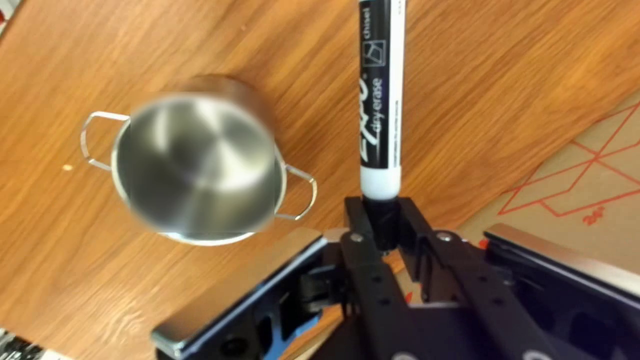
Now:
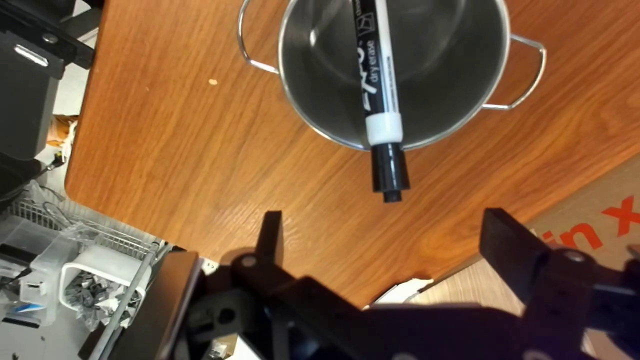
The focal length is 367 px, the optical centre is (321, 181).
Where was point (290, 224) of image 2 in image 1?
[134, 307]
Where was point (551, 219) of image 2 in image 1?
hidden
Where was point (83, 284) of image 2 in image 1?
out of view
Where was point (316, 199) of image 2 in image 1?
[162, 282]
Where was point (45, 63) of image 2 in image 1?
out of view
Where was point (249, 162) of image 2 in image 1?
[96, 243]
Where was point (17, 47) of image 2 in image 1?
out of view
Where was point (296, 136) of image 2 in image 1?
hidden
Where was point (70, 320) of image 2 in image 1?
out of view
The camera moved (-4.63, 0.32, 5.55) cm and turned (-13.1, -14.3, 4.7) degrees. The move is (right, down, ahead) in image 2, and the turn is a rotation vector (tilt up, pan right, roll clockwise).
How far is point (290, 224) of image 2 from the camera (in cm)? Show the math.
Same point in image 1: (134, 307)
Lens distortion: small
With the camera's turn undone = (134, 307) rotated by (13.1, 14.3, -4.7) degrees = (251, 221)
Parallax in x = 251 - 290 = -39 px
Pixels from centre = 251 - 321 = -70 px
Depth = (focal length * move right - pixels from centre * move ahead) / parallax = (367 * (-4.63) - (-70) * 5.55) / (-39) = (-1699.21 - (-388.5)) / (-39) = -1310.71 / (-39) = 33.6 cm
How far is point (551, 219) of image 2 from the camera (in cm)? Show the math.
Same point in image 1: hidden, so can't triangulate
Estimated depth ~ 29.0 cm
